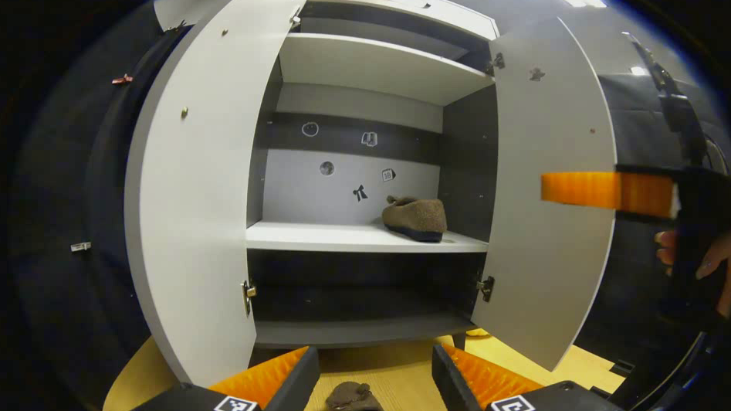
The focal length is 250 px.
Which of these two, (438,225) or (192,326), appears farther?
(438,225)

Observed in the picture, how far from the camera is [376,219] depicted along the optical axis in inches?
26.99

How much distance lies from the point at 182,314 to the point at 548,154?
1.765 ft

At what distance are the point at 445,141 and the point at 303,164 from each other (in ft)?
1.36

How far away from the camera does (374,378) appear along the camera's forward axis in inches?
15.24

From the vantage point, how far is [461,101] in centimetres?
61.6

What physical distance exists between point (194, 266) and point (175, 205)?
0.07 metres

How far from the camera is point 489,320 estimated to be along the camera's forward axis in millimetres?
403

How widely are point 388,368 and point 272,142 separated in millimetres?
695

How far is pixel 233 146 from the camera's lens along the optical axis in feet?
0.87

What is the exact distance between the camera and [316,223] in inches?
25.52

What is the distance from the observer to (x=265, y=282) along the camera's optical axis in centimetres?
60.5

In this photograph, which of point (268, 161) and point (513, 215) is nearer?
point (513, 215)

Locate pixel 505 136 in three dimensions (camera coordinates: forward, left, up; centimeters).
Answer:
(44.5, -29.0, 17.6)

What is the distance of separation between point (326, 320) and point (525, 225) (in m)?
0.43

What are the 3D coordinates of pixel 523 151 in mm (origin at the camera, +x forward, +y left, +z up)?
(391, -296, 127)

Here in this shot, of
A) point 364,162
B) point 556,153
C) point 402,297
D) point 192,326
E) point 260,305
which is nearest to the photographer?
point 192,326

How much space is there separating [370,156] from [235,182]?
0.44 metres

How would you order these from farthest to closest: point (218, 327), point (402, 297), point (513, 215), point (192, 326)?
point (402, 297) → point (513, 215) → point (218, 327) → point (192, 326)

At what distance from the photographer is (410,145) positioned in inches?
27.38

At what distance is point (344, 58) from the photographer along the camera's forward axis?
0.49 meters

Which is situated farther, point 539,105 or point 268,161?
point 268,161

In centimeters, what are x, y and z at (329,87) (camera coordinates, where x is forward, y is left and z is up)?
(63.9, 10.7, 39.2)
